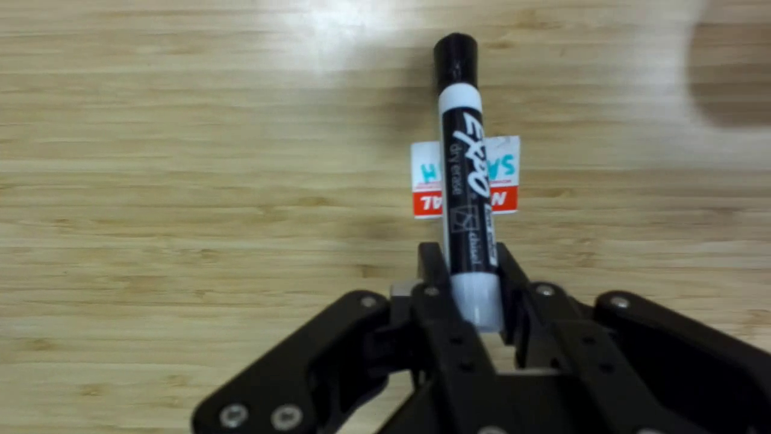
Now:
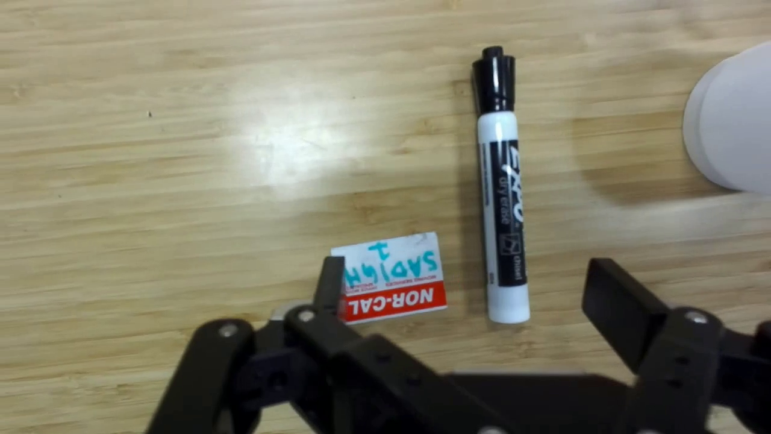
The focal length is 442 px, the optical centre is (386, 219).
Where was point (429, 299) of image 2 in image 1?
[500, 202]
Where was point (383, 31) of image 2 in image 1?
out of view
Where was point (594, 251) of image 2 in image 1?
[677, 172]
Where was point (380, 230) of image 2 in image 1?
hidden
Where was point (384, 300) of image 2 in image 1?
hidden
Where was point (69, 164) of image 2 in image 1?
[154, 29]
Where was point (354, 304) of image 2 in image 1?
[426, 199]
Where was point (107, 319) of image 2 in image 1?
[193, 189]
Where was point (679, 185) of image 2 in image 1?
out of view
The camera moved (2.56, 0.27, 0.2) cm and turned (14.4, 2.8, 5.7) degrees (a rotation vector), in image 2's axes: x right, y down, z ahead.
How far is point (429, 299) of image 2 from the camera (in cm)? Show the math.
In image 1: (500, 202)
Lens distortion: small
With the camera's turn undone = (500, 202) rotated by (-14.4, -2.8, -5.7) degrees = (482, 304)
Disparity in x = 482 − 429 = 53 px
Pixels from centre = 482 − 386 = 96 px
Depth = (focal length × move right − pixels from centre × move ahead) ÷ disparity = (442 × 2.56 − 96 × 0.2) ÷ 53 = (1131.52 − 19.2) ÷ 53 = 1112.32 ÷ 53 = 21.0 cm
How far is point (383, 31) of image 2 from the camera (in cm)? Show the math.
In image 1: out of view, so can't triangulate
Depth ≈ 19.3 cm
